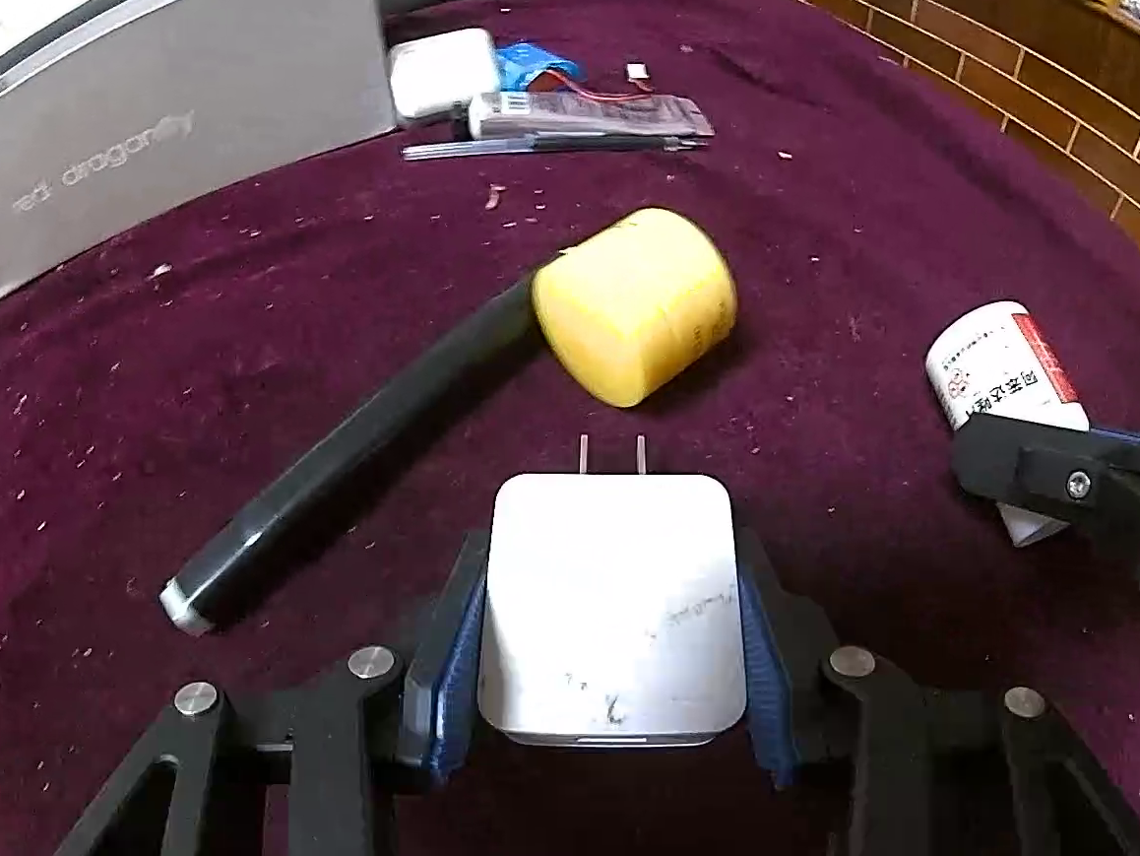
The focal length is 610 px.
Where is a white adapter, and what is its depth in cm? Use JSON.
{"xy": [447, 70], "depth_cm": 23.2}
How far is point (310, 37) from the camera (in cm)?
19.6
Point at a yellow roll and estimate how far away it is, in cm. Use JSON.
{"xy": [634, 316], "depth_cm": 12.8}
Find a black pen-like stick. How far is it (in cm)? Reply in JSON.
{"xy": [348, 459], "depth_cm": 13.0}
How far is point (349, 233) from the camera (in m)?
0.202
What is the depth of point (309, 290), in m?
0.183
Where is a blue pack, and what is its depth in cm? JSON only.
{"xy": [536, 65], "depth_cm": 24.6}
